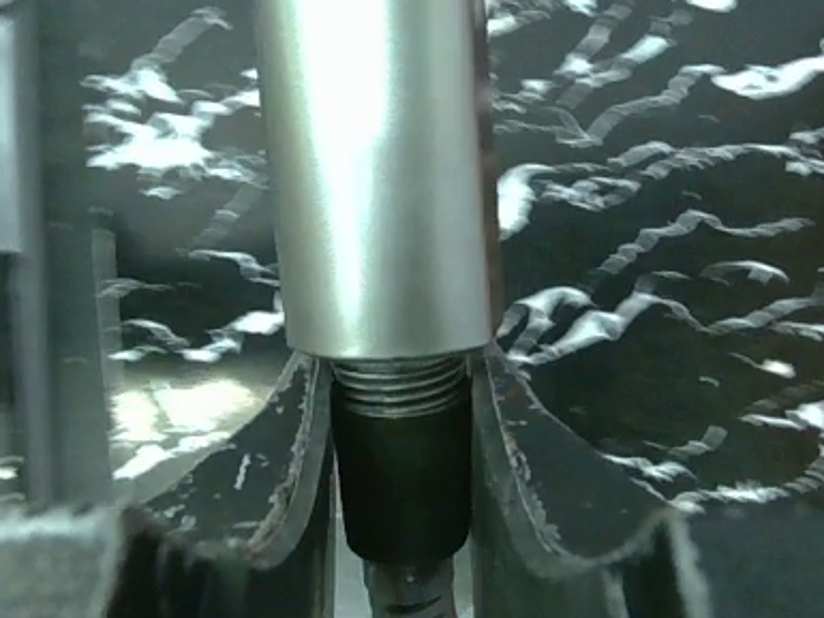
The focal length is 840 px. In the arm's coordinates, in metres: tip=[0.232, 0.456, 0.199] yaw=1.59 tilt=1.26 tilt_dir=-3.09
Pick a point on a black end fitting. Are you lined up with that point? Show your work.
Black end fitting: at (399, 469)
Where the gripper would land, going straight down: (413, 353)
Offset right in the image ≈ 0.002 m
Offset up in the image ≈ -0.024 m
Image right, in the arm's axes = (cos(yaw), sin(yaw)) = (cos(1.59), sin(1.59)) = (-0.019, 1.000)
Image up, in the arm's axes = (-sin(yaw), cos(yaw)) = (-1.000, -0.019)
Move = offset right × image right + offset up × image up = 0.002 × (-0.019, 1.000) + (-0.024) × (-1.000, -0.019) = (0.024, 0.002) m
Target = tip + move = (0.232, 0.456) + (0.024, 0.002) = (0.256, 0.458) m
Distance to move = √(0.024² + 0.002²) = 0.024 m
Lined up (within 0.02 m)? 0.024 ≥ 0.02, so no
